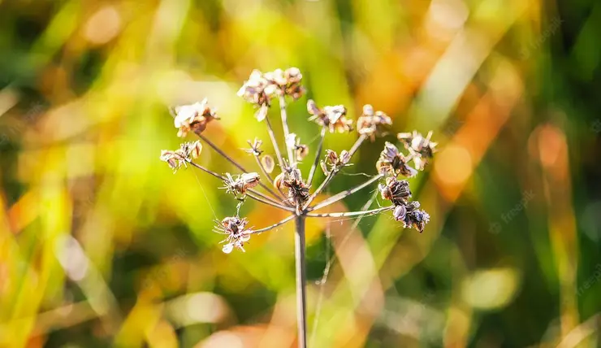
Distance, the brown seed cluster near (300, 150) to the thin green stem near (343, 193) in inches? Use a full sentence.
The distance separating the brown seed cluster near (300, 150) and the thin green stem near (343, 193) is roughly 0.8 in.
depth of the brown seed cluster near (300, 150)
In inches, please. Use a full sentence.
The brown seed cluster near (300, 150) appears at a camera distance of 9.4 in.
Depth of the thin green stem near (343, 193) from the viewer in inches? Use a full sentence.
The range from the camera to the thin green stem near (343, 193) is 8.9 in.
